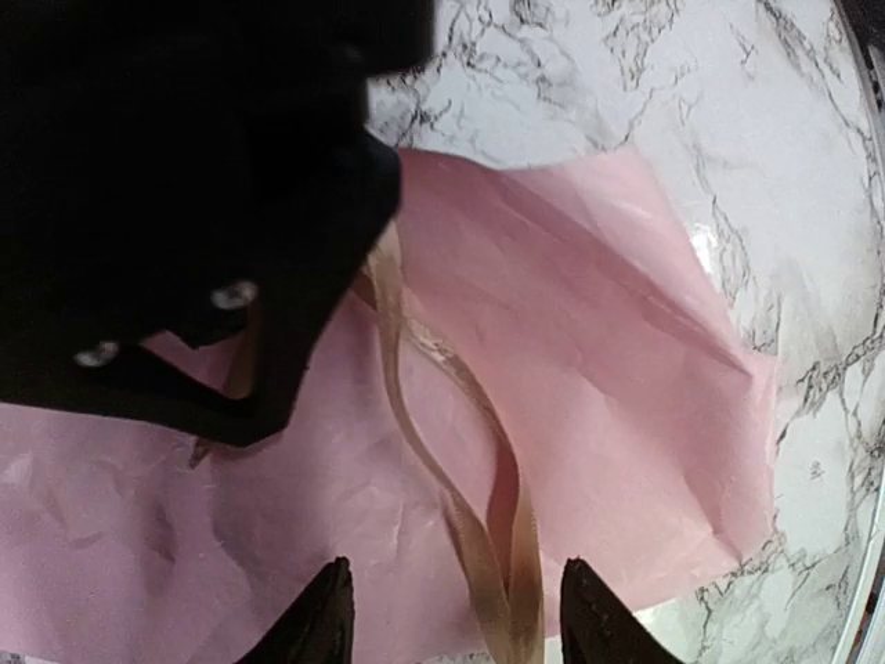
Would the pink paper at 176,545 be right of centre in a horizontally flipped copy of this image?
yes

After flipping this image so top swaps with bottom, is the pink paper at 176,545 on the left or right?
left

